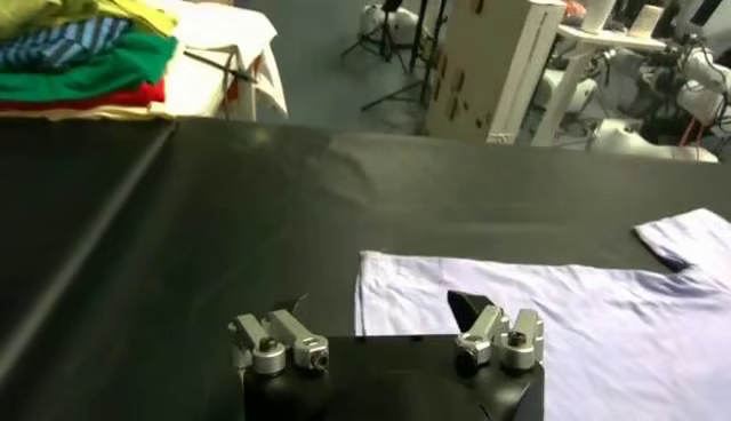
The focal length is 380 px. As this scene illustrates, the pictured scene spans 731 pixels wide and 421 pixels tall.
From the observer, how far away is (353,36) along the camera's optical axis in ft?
10.648

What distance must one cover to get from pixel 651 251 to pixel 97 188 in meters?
0.605

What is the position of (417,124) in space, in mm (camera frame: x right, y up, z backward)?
(300, 521, -2236)

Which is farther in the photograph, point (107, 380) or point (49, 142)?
point (49, 142)

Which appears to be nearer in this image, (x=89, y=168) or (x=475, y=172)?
(x=89, y=168)

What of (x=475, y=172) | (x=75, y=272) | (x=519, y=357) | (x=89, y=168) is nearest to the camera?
(x=519, y=357)

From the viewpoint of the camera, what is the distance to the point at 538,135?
1.644 meters

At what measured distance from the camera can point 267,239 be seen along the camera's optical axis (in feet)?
1.179

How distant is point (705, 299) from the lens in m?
0.376

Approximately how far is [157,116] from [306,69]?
229.4 centimetres

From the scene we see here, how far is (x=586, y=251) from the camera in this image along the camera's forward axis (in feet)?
1.346

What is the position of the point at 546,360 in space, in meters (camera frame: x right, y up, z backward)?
(0.144, -0.119, -0.299)

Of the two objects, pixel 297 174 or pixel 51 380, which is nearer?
pixel 51 380

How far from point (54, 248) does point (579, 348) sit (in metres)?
0.454

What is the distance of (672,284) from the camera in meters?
0.385

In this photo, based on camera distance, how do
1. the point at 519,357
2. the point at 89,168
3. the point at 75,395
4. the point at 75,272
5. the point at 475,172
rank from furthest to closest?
1. the point at 475,172
2. the point at 89,168
3. the point at 75,272
4. the point at 75,395
5. the point at 519,357

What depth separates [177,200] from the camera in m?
0.380

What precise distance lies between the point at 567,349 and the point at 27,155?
0.565 m

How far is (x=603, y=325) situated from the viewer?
1.095 ft

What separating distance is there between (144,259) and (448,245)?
0.284 meters

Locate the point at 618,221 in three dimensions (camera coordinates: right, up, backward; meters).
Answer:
(0.309, -0.012, -0.458)

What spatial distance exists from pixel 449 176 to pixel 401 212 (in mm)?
103

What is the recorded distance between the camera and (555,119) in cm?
154.9
